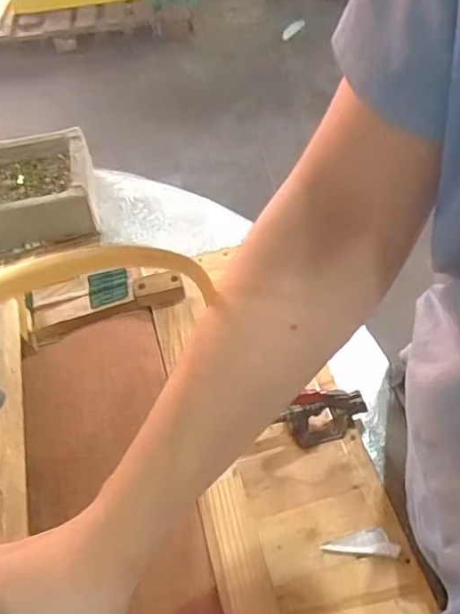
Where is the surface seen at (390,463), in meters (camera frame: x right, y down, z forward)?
(0.169, 0.164, 0.582)

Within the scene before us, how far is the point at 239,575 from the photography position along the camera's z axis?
47.8cm

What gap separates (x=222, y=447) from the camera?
32.6 cm

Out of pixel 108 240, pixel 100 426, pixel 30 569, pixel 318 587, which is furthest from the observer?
pixel 108 240

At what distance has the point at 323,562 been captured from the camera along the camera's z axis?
51.5 centimetres

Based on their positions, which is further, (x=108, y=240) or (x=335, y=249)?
(x=108, y=240)

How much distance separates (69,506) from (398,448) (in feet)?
1.10

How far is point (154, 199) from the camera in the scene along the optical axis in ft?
2.89

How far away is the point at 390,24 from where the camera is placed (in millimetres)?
245

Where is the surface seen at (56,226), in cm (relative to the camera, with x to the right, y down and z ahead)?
(-25.8, -12.0, 83.2)

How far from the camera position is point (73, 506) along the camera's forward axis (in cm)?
51.1

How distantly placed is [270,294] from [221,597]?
293 millimetres

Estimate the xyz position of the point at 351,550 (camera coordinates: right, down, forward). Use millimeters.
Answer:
(115, 229, 520)

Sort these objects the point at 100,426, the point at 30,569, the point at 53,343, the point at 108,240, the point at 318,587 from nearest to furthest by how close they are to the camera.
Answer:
the point at 30,569 < the point at 318,587 < the point at 100,426 < the point at 53,343 < the point at 108,240

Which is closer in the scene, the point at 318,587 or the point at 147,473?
the point at 147,473

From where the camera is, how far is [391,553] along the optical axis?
20.23 inches

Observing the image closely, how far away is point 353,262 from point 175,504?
17.1 centimetres

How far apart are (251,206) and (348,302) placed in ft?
6.01

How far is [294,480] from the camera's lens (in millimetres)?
566

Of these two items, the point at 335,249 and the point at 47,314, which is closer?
the point at 335,249

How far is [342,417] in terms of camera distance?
59.9 cm

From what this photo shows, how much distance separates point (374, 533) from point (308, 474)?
0.08 metres

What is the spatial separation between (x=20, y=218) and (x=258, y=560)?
0.57 m
